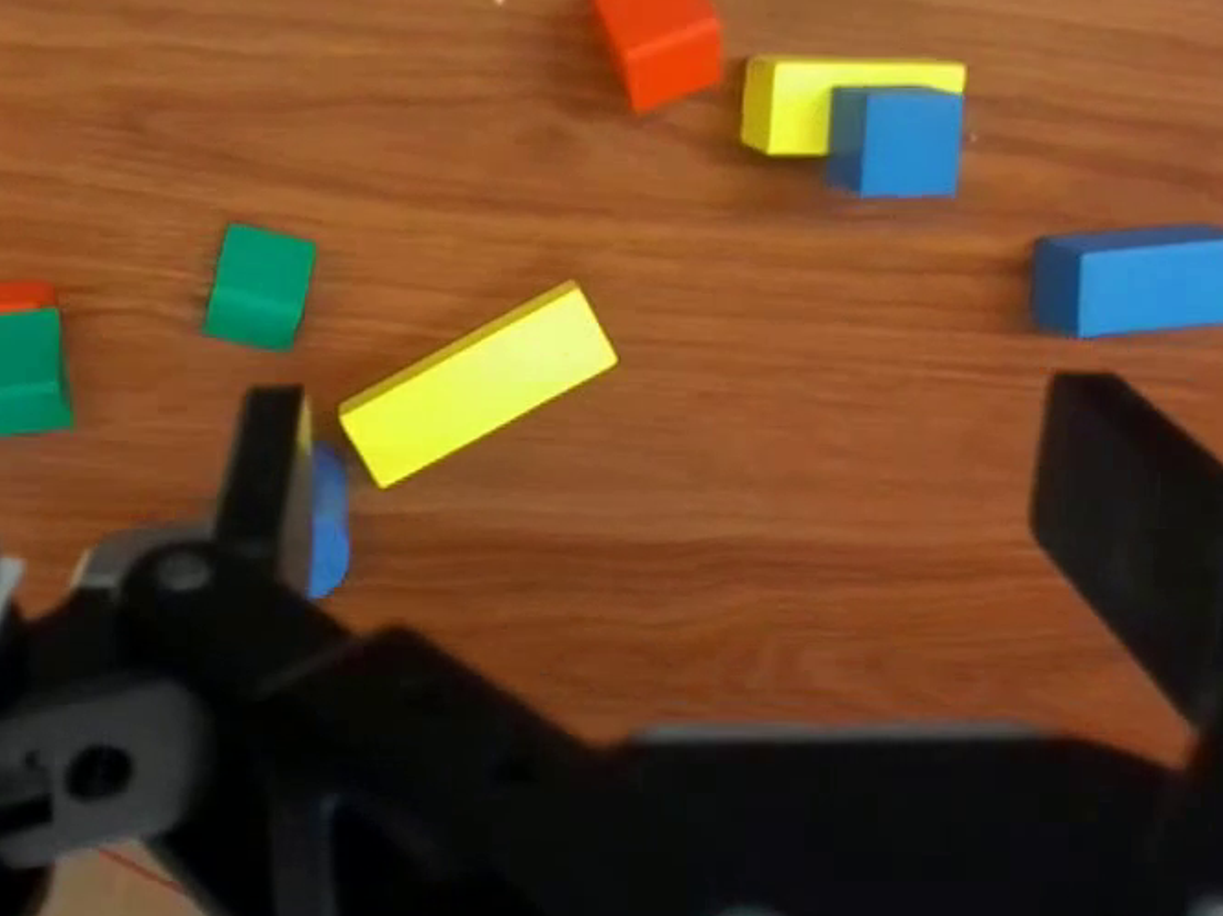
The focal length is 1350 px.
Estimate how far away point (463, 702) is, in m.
0.090
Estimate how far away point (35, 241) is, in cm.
44.3
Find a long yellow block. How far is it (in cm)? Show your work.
Location: (456, 395)
Edge pixels: (356, 449), (595, 321)
Apparent span = sqrt((595 - 356)^2 + (449 - 321)^2) = 271 px
Actual span: about 9.1 cm
Distance from the camera = focal length * actual span / apparent span = 1350 * 9.1 / 271 = 45.3 cm
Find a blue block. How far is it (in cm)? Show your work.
Location: (1133, 281)
Edge pixels: (1141, 230), (1150, 329)
Apparent span = sqrt((1150 - 1141)^2 + (329 - 230)^2) = 99 px
Actual span: about 3.3 cm
Distance from the camera = focal length * actual span / apparent span = 1350 * 3.3 / 99 = 45.0 cm
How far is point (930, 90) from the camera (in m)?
0.391
